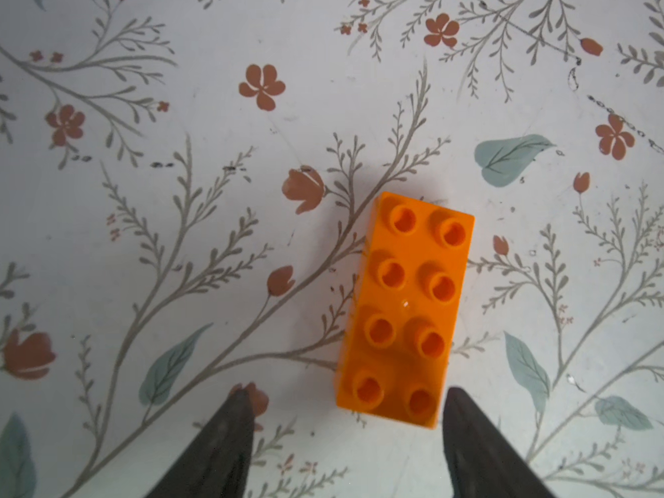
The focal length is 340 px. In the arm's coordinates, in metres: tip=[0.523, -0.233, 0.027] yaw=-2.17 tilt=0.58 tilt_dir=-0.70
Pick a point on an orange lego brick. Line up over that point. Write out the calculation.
Orange lego brick: at (409, 307)
Where the gripper would land: (354, 402)
Gap right in the image ≈ 0.017 m
Gap up in the image ≈ 0.025 m
Image right, in the arm's axes = (cos(yaw), sin(yaw)) = (cos(-2.17), sin(-2.17)) = (-0.564, -0.826)
Image up, in the arm's axes = (-sin(yaw), cos(yaw)) = (0.826, -0.564)
Move = gap right × image right + gap up × image up = 0.017 × (-0.564, -0.826) + 0.025 × (0.826, -0.564) = (0.011, -0.028) m
New position = tip + move = (0.523, -0.233) + (0.011, -0.028) = (0.534, -0.261) m
Distance to move = √(0.011² + (-0.028)²) = 0.030 m
Lined up before moving (within 0.02 m)? 0.030 ≥ 0.02, so no
